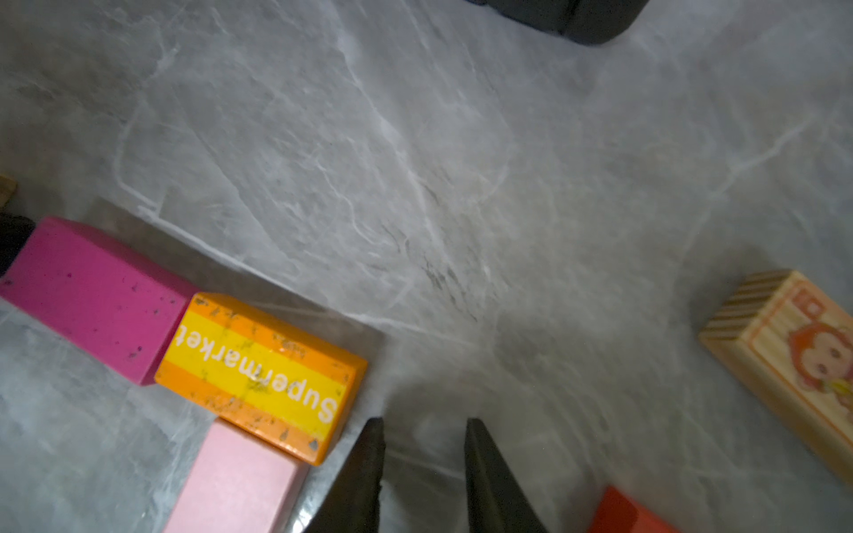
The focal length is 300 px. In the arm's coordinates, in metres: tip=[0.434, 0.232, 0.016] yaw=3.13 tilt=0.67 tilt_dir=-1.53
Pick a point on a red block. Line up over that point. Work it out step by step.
Red block: at (623, 512)
Going straight down, the gripper lands at: (426, 432)
Offset right in the image ≈ 0.057 m
Offset up in the image ≈ -0.015 m
Image right, in the arm's axes = (cos(yaw), sin(yaw)) = (cos(3.13), sin(3.13)) = (-1.000, 0.012)
Image up, in the arm's axes = (-sin(yaw), cos(yaw)) = (-0.012, -1.000)
Move = offset right * image right + offset up * image up = 0.057 * (-1.000, 0.012) + (-0.015) * (-0.012, -1.000) = (-0.057, 0.016) m
Target = tip + move = (0.434, 0.232) + (-0.057, 0.016) = (0.377, 0.248) m
Length of the move = sqrt((-0.057)^2 + 0.016^2) = 0.059 m
Already lined up (within 0.02 m)? 0.059 >= 0.02, so no
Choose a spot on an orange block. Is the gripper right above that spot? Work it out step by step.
Orange block: at (261, 373)
Going straight down, the gripper lands at: (426, 432)
Offset right in the image ≈ -0.049 m
Offset up in the image ≈ 0.018 m
Image right, in the arm's axes = (cos(yaw), sin(yaw)) = (cos(3.13), sin(3.13)) = (-1.000, 0.012)
Image up, in the arm's axes = (-sin(yaw), cos(yaw)) = (-0.012, -1.000)
Move = offset right * image right + offset up * image up = -0.049 * (-1.000, 0.012) + 0.018 * (-0.012, -1.000) = (0.049, -0.019) m
Target = tip + move = (0.434, 0.232) + (0.049, -0.019) = (0.483, 0.213) m
Length of the move = sqrt(0.049^2 + (-0.019)^2) = 0.053 m
Lined up (within 0.02 m)? 0.053 >= 0.02, so no
